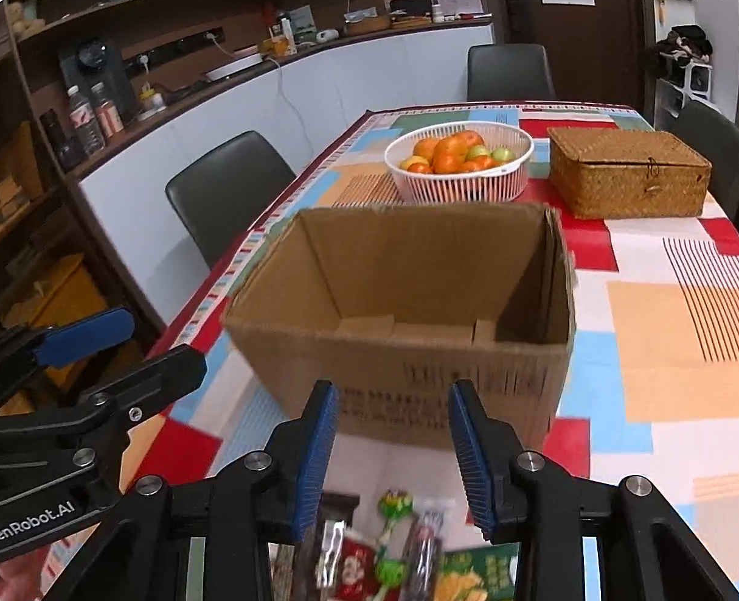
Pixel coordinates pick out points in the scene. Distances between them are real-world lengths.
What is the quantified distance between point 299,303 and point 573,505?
31.2cm

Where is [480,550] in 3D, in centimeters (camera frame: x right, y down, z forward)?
(7.6, 18.0, 21.8)

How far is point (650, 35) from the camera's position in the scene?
122.8 cm

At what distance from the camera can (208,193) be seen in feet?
2.83

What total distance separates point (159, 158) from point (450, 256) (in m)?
1.03

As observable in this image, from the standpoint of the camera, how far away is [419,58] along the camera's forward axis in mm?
1616

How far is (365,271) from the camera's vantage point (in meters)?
0.37

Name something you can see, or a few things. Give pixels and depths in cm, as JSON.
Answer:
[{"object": "loose snacks", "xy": [382, 565], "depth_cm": 21.7}]

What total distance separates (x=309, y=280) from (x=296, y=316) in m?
0.04

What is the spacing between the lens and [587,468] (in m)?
0.24

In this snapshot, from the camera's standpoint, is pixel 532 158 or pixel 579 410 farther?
pixel 532 158

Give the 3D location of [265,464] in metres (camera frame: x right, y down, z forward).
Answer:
(-0.024, 0.037, 0.077)

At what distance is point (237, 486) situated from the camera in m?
0.07

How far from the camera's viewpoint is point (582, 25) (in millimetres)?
1488

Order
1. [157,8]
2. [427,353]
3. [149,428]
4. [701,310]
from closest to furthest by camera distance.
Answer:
[427,353], [701,310], [149,428], [157,8]

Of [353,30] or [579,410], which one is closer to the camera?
[579,410]

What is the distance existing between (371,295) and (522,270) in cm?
15.6

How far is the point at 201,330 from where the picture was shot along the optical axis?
1.612 ft
